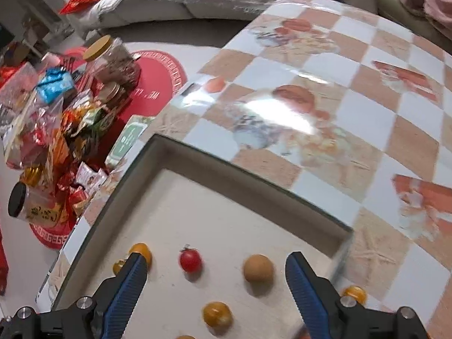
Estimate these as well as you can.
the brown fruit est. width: 2.6 cm.
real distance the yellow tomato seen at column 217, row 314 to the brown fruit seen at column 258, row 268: 4.9 cm.
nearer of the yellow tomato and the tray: The yellow tomato.
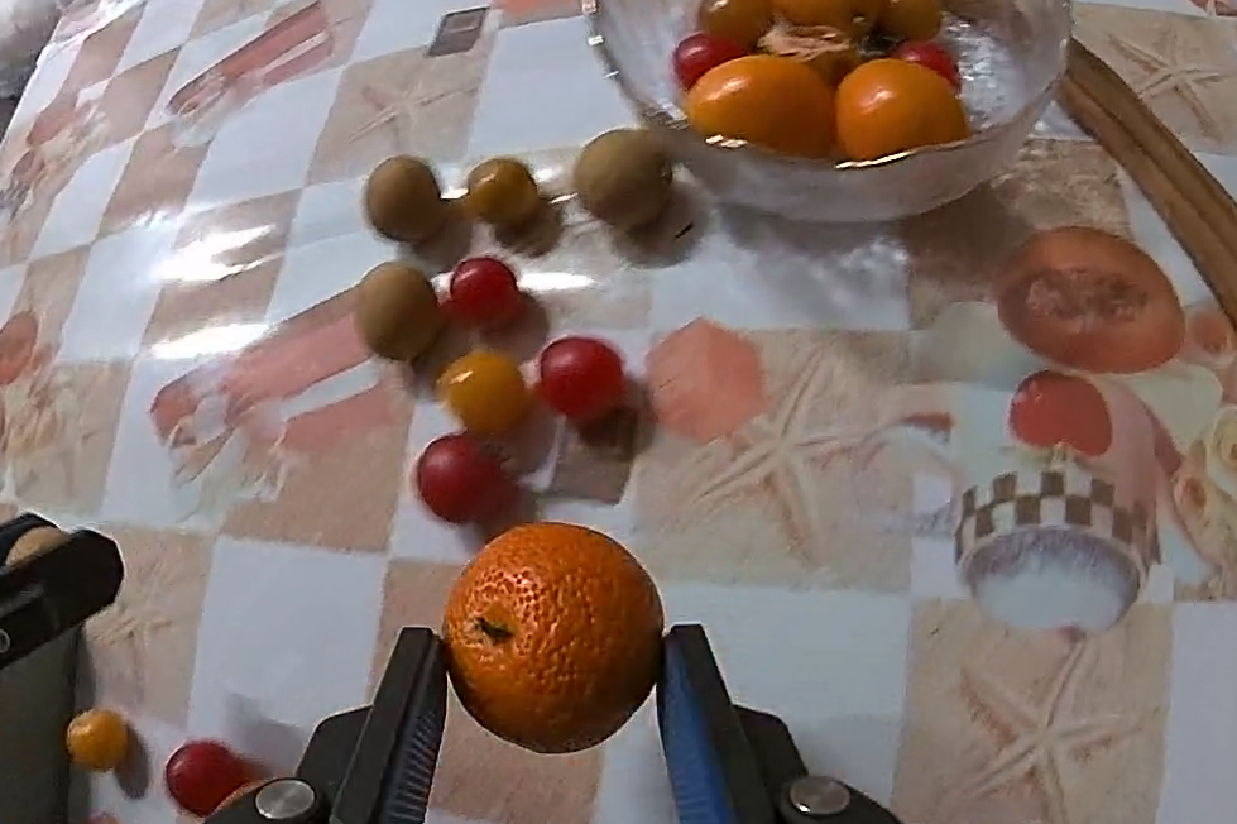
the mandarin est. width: 3.4 cm.
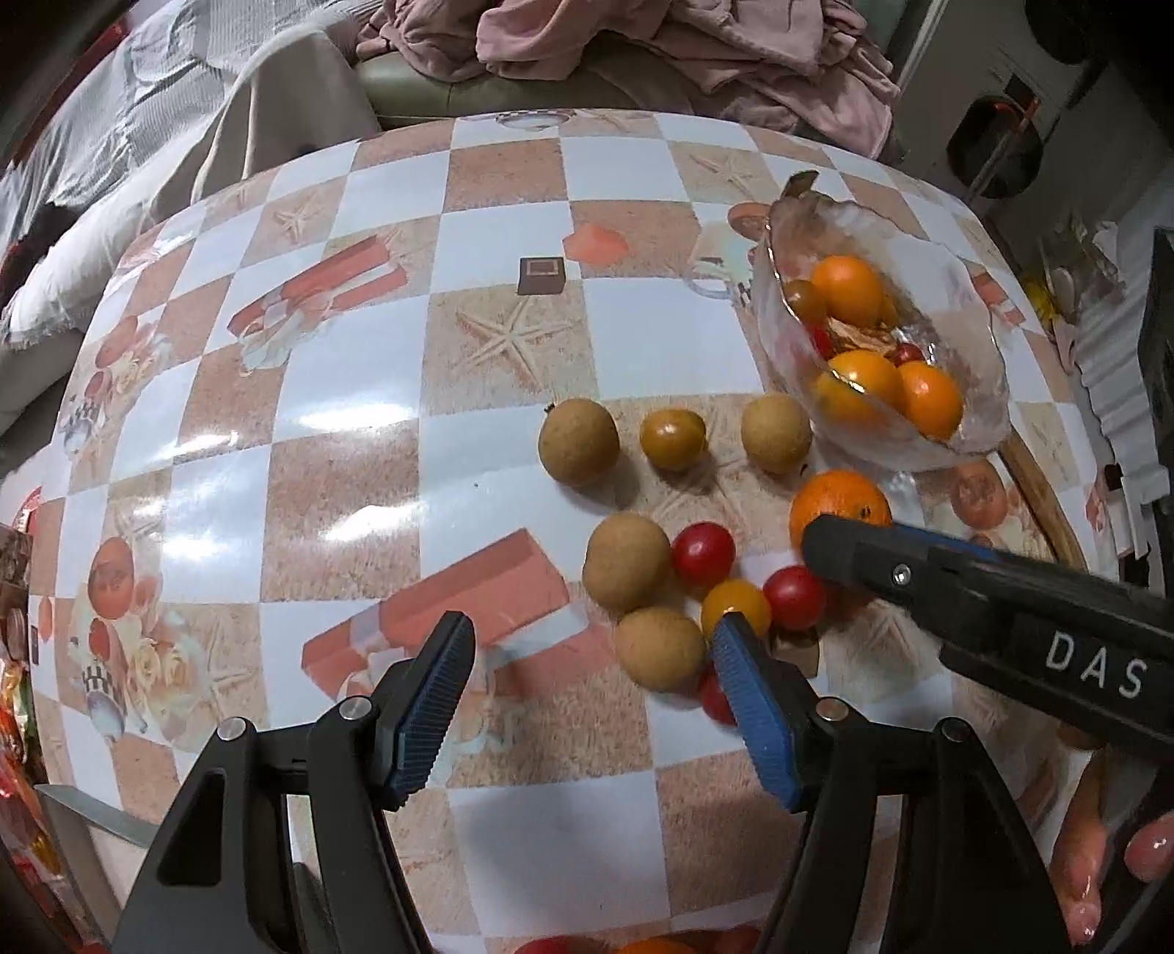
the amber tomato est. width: 2.1 cm.
